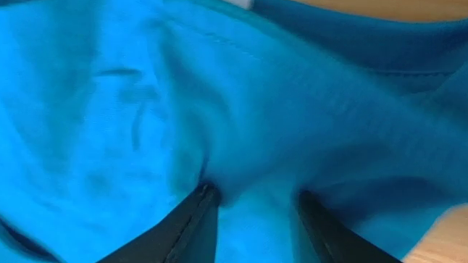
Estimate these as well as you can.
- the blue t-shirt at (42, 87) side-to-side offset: 7 cm left.
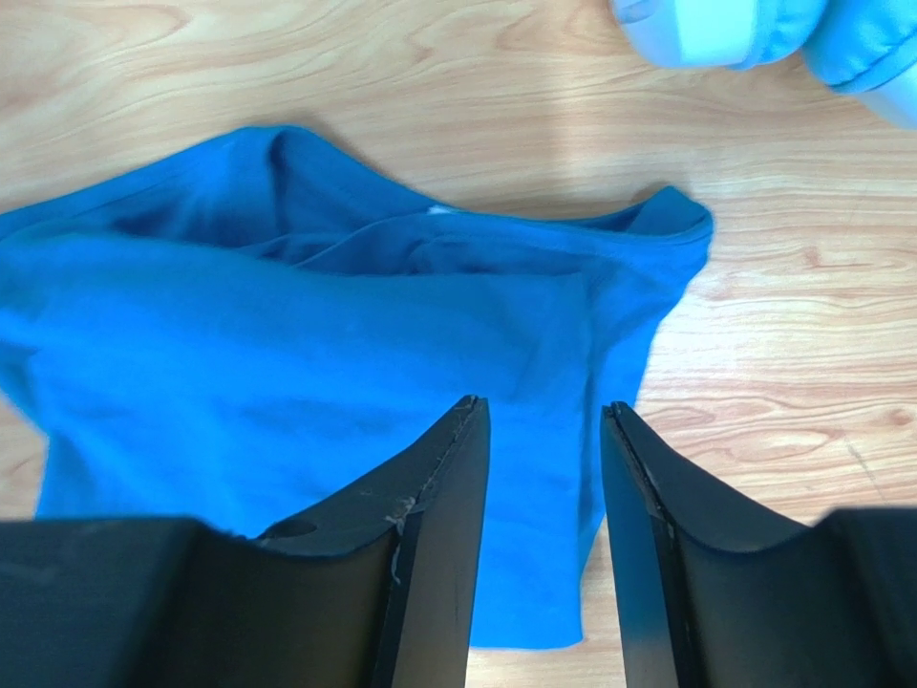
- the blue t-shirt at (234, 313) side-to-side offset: 11 cm left.
